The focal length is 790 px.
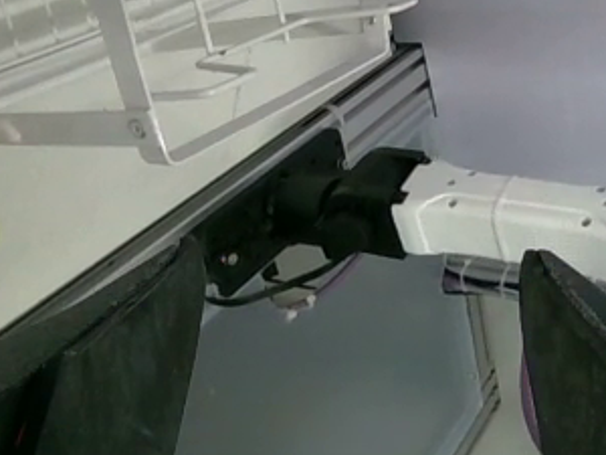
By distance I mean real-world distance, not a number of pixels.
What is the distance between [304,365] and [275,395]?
4.5cm

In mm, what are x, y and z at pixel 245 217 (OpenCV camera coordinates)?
(-47, -9, 678)

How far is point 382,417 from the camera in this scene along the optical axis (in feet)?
3.03

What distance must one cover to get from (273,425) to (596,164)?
0.44 m

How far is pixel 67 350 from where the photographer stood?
98 millimetres

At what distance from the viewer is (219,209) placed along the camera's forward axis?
2.160ft

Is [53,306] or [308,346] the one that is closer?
[53,306]

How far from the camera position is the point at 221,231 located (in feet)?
2.16

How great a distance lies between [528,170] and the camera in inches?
35.62

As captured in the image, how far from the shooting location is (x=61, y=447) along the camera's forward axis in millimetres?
94

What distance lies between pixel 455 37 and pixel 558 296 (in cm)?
79.2

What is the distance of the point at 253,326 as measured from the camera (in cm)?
72.2

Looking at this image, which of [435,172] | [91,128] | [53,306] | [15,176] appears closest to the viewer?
[91,128]

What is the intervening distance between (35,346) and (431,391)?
956mm

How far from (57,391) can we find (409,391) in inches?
35.65

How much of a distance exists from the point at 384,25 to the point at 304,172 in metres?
0.32

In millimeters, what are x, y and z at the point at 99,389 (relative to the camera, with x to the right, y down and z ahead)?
(-25, 20, 104)

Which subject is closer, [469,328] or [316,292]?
[316,292]

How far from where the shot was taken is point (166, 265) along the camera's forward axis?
0.13 m

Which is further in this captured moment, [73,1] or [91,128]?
[73,1]

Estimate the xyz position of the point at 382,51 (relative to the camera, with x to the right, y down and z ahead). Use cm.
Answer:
(4.1, -8.9, 39.4)

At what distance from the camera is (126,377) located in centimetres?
11.3

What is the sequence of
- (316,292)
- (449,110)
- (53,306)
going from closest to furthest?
(53,306)
(316,292)
(449,110)
